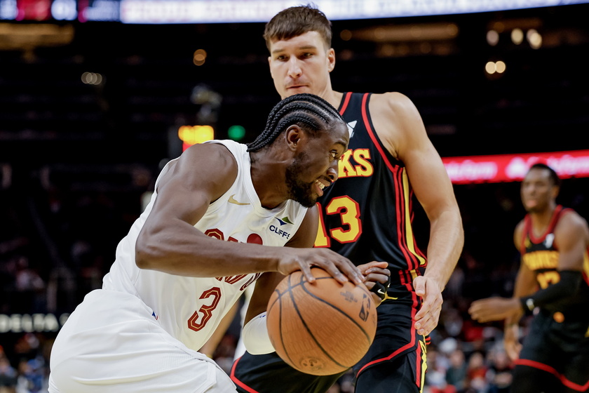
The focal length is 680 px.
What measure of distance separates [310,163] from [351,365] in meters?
0.81

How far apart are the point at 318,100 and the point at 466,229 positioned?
17736 millimetres

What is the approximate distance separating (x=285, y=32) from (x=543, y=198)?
11.6 ft

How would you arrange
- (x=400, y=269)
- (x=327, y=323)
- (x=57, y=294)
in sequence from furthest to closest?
(x=57, y=294) > (x=400, y=269) > (x=327, y=323)

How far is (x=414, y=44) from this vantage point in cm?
2183

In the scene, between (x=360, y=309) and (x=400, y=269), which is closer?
(x=360, y=309)

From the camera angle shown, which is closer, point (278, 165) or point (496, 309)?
point (278, 165)

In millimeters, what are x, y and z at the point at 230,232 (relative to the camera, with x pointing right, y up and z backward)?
(-264, -149, -2812)

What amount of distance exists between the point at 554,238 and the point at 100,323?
4727mm

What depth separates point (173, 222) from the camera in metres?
2.37

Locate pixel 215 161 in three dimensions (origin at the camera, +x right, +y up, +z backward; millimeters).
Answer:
(-305, 137, -2639)

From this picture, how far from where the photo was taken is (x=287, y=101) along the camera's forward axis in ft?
9.74

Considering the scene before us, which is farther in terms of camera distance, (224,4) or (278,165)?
(224,4)

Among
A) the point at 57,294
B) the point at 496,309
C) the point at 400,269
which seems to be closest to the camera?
the point at 400,269

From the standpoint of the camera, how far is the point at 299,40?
378cm

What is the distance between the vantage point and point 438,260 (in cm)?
328

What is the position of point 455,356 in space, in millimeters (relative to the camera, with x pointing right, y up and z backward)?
(2684, -2673, -11398)

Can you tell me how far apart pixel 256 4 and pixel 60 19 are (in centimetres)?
481

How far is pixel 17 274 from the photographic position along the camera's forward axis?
58.5ft

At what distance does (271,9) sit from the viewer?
1689 centimetres

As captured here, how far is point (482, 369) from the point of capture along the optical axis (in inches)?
442

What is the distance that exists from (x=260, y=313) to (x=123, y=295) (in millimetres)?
718

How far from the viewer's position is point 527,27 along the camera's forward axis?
20281mm
